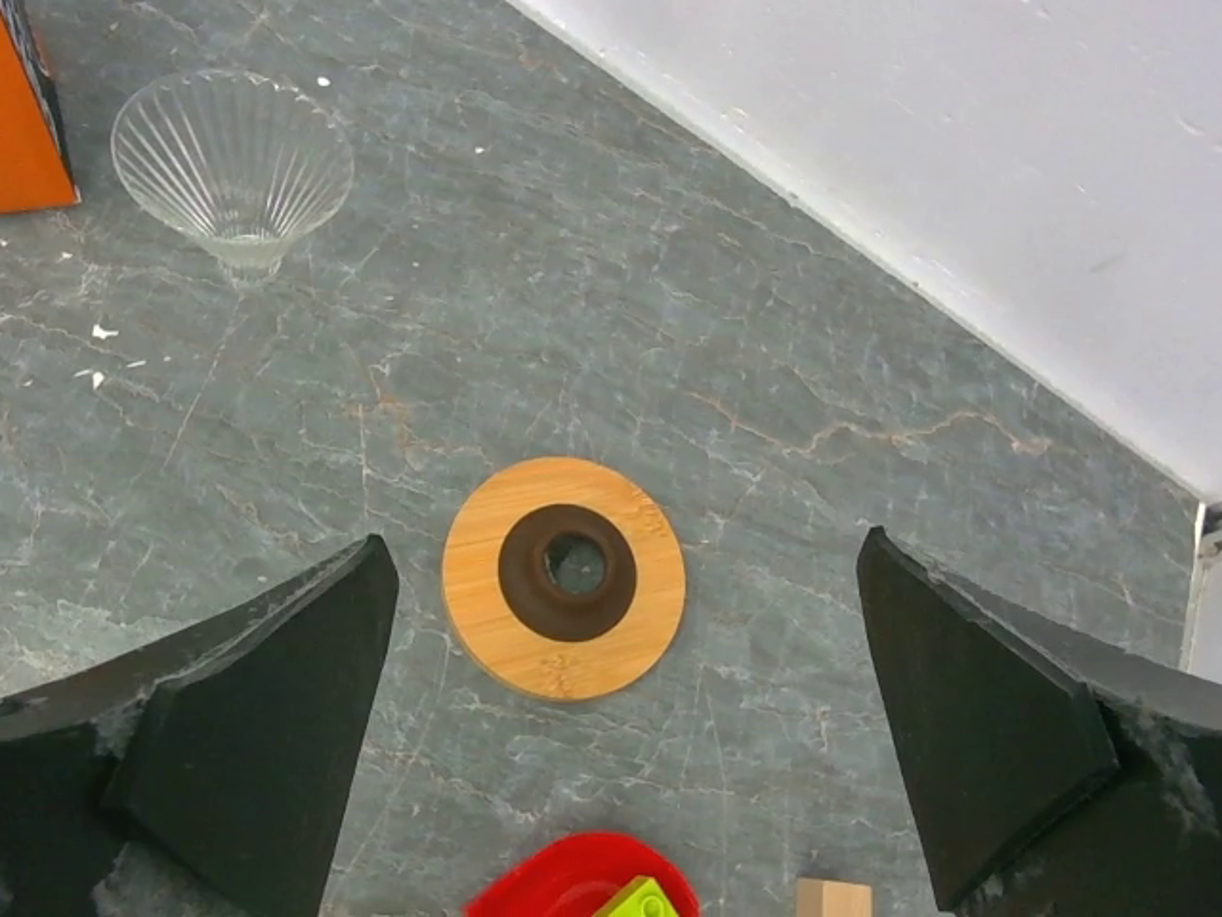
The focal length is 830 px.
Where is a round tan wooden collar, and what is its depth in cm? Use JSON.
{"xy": [568, 644], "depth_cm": 38.4}
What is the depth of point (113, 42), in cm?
45.2
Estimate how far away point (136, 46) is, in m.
0.456
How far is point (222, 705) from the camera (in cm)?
8.8
